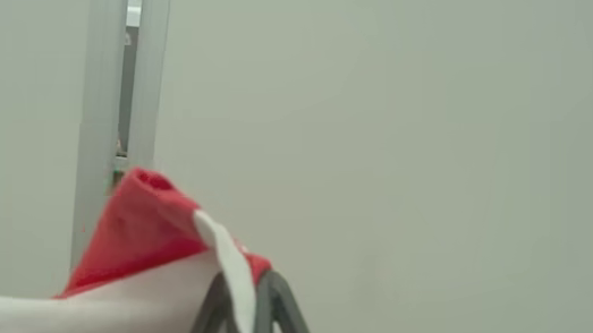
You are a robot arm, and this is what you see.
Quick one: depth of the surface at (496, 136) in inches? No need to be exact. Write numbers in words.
Twenty-three inches
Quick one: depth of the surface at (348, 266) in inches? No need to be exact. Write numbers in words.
Twenty-three inches
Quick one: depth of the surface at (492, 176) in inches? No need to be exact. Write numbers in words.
Twenty-two inches
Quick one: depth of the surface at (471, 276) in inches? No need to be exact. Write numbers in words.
Twenty-two inches
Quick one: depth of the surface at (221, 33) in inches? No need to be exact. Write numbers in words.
Twenty-three inches
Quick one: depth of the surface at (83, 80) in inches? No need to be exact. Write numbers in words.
Twenty-four inches
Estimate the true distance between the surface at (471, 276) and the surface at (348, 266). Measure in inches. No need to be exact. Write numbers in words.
Five inches
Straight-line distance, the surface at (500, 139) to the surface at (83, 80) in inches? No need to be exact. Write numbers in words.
Seventeen inches
